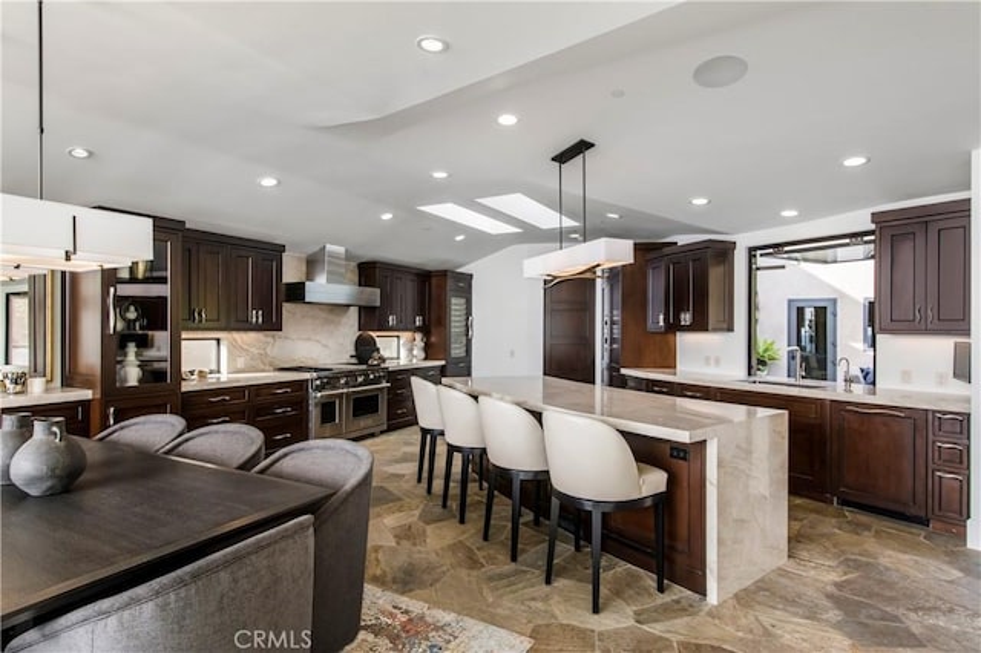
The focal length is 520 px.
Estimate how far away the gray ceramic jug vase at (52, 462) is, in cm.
172.9
